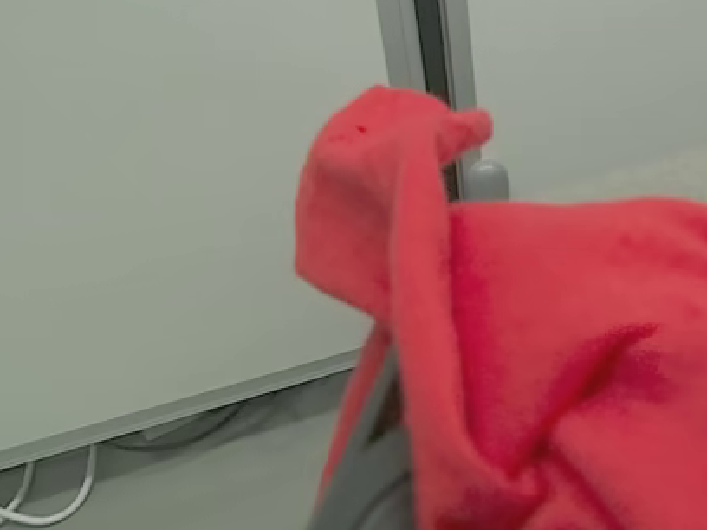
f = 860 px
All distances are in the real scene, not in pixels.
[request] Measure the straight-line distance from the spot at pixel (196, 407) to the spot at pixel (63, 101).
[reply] 30.5 centimeters
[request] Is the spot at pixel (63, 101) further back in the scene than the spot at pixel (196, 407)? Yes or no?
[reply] no
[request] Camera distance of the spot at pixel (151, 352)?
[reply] 78.8 centimeters
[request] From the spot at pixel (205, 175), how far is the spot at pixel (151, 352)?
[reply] 17.4 centimeters
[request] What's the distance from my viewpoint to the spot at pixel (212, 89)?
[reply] 69.1 centimeters
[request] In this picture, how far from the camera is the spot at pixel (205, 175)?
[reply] 72.2 centimeters
